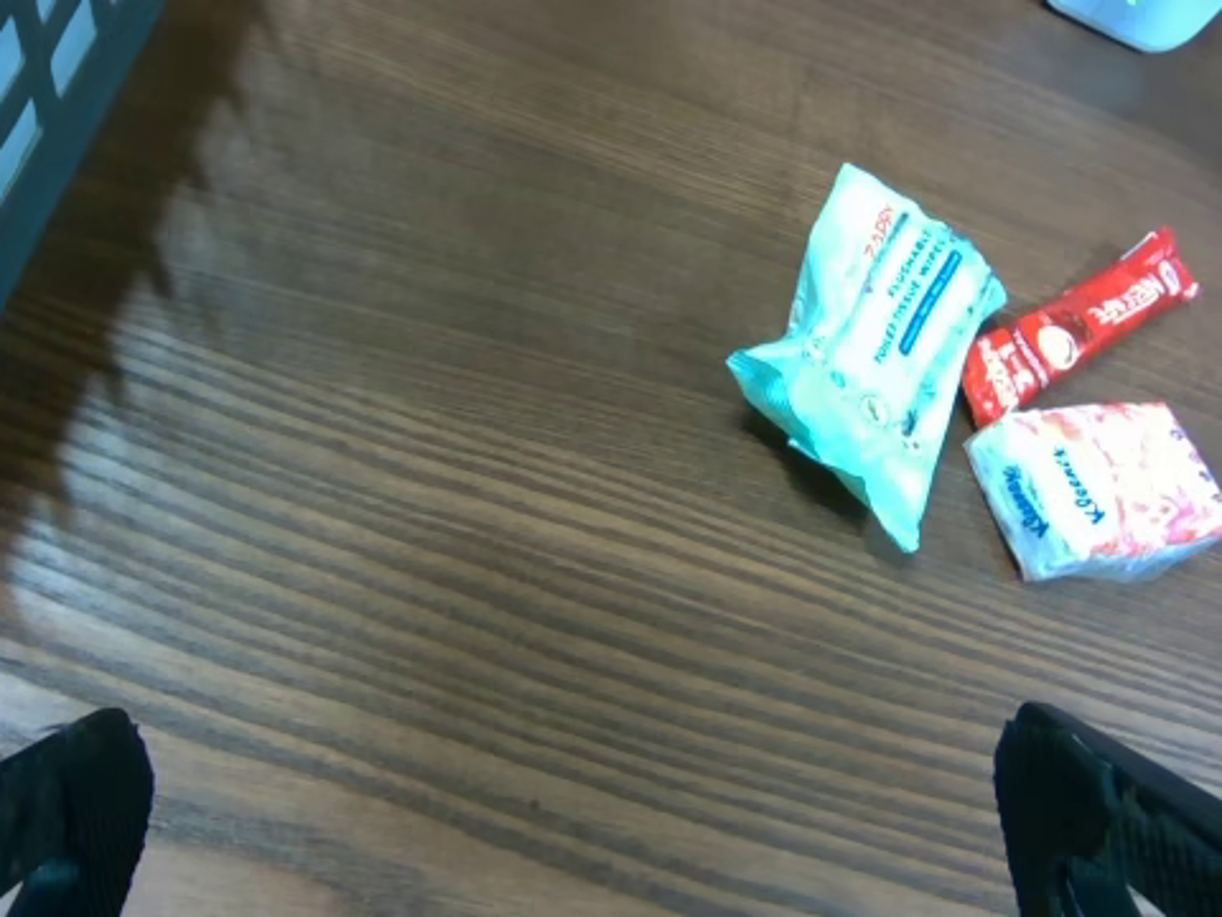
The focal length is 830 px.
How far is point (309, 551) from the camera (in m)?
0.23
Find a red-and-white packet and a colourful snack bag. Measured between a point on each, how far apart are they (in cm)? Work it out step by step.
Red-and-white packet: at (1024, 355), depth ~ 30.9 cm
Colourful snack bag: at (856, 380), depth ~ 25.8 cm
Gap in the image plane ~ 8.2 cm
Depth gap = 30.9 - 25.8 = 5.1 cm
Total distance = sqrt(gap in the image plane**2 + depth gap**2) = sqrt(8.2**2 + 5.1**2) = 9.7 cm
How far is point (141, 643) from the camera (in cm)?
20.7
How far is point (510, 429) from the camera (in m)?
0.26
